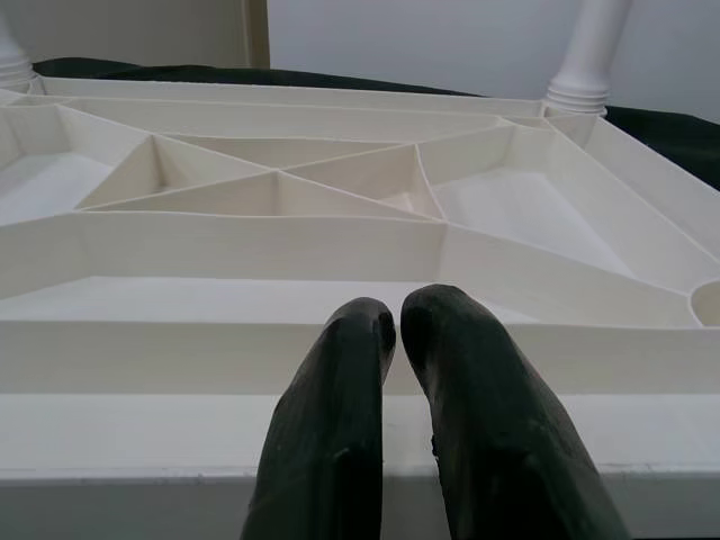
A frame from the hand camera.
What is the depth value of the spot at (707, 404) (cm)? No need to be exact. 13
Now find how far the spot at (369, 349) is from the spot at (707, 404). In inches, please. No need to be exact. 5
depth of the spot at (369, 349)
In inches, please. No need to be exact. 3
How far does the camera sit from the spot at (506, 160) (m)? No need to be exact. 0.30
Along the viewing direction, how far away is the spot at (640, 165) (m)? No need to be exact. 0.25
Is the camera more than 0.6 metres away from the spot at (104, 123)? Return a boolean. False
